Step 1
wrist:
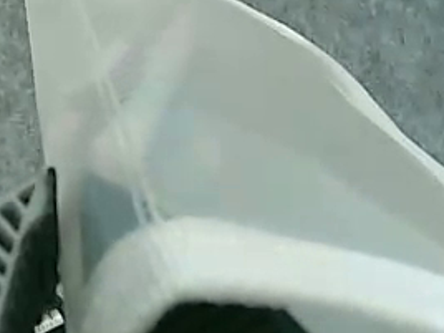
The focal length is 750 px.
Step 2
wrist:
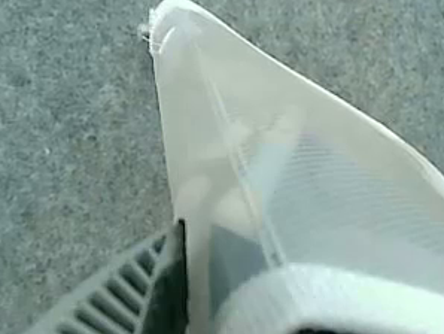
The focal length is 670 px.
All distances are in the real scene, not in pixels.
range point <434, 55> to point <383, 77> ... 0.036 m
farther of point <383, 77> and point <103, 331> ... point <383, 77>
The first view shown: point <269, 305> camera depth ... 0.102 m
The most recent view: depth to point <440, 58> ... 0.335 m
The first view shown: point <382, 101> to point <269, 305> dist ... 0.252 m
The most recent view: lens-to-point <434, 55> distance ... 0.334 m
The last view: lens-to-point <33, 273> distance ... 0.246 m
